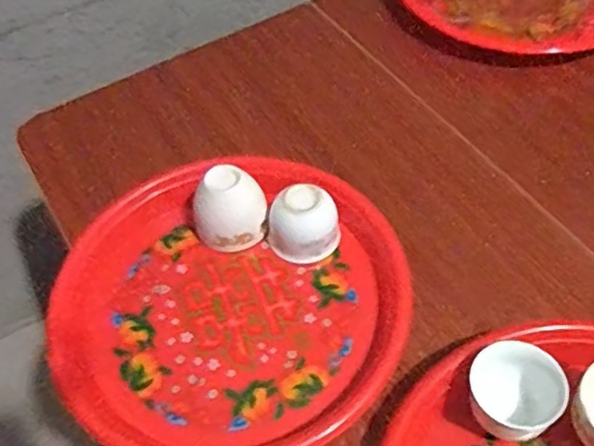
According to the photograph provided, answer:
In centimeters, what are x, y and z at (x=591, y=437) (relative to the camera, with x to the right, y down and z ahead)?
(16.4, 11.9, 34.4)

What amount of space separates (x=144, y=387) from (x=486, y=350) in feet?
0.73

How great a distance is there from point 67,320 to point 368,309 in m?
0.21

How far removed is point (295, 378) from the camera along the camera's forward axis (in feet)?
1.37

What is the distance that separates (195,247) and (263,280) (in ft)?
0.20

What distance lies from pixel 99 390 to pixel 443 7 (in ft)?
1.62

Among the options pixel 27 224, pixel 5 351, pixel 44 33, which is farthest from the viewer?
pixel 5 351

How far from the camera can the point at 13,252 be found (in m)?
0.94

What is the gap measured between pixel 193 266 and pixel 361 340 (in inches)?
5.40

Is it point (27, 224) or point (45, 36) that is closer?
point (45, 36)

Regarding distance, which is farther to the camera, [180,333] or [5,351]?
[5,351]

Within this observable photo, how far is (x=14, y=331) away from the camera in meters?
1.03

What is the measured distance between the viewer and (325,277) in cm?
46.2

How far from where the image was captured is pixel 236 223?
46.0cm

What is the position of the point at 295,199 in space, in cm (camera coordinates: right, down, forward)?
(-0.1, -1.6, 45.5)

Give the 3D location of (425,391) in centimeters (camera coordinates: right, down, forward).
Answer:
(7.9, 10.3, 38.2)

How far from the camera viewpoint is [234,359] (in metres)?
0.43

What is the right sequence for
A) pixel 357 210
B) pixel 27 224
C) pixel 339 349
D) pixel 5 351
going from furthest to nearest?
1. pixel 5 351
2. pixel 27 224
3. pixel 357 210
4. pixel 339 349

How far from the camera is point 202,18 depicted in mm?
843

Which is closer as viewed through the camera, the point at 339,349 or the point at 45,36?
the point at 339,349

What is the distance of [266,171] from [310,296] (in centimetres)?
11.0

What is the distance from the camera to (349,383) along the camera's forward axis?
409 mm

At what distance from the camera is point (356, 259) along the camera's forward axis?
46.9cm
